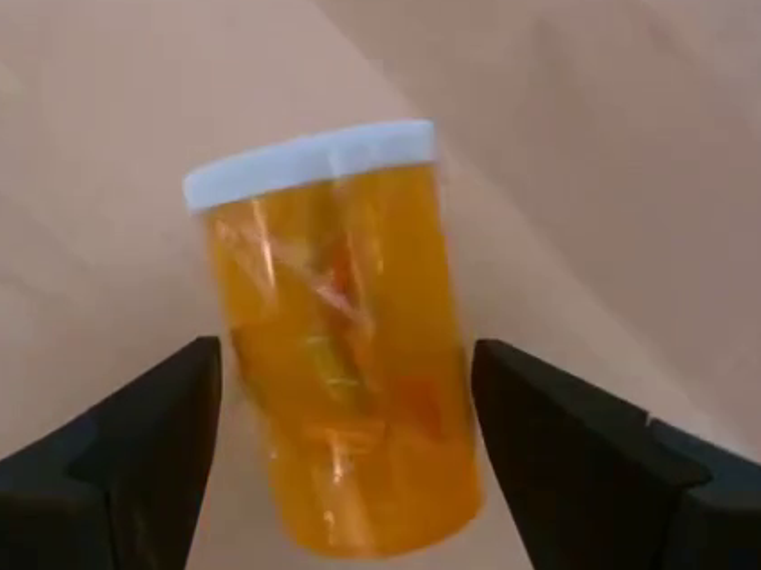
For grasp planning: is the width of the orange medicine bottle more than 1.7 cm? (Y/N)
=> Y
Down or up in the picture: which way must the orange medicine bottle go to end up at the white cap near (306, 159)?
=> up
